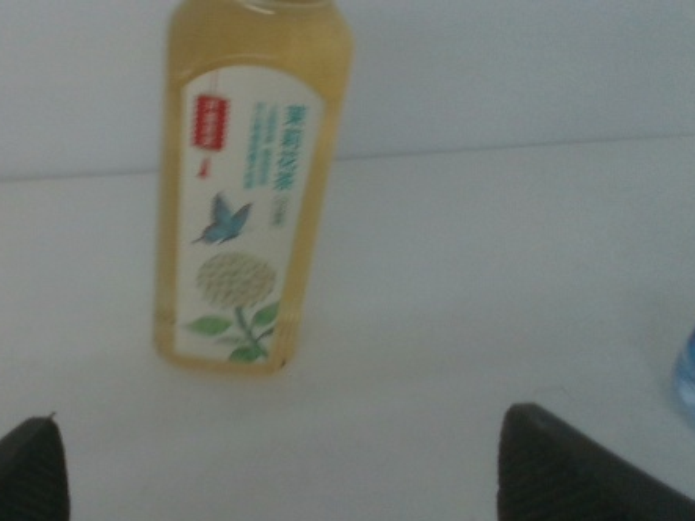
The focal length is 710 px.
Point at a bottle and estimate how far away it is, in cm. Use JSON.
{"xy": [261, 52], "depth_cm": 20.9}
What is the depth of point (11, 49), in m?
0.369
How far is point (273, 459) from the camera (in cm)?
25.7
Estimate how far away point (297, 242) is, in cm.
24.8
